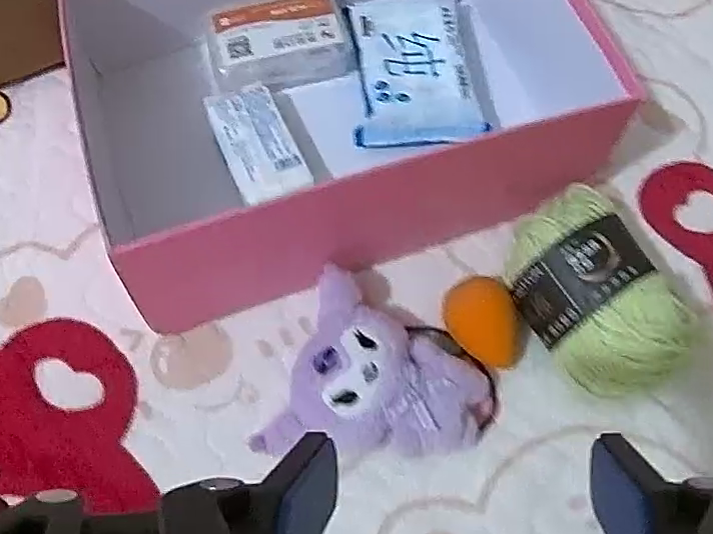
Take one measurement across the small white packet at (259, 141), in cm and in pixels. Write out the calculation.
Real size ~ 4.3 cm
Opposite edges: (223, 157), (288, 129)
Size in pixels = sqrt((288 - 223)**2 + (157 - 129)**2) = 71 px
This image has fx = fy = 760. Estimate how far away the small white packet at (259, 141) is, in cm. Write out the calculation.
Depth = focal length * real size / size in pixels = 760 * 4.3 / 71 = 46.0 cm
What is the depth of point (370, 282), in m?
0.45
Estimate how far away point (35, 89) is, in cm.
44.8
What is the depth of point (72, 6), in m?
0.39
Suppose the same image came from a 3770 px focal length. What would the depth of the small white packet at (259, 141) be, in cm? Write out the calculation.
Depth = focal length * real size / size in pixels = 3770 * 4.3 / 71 = 228.3 cm
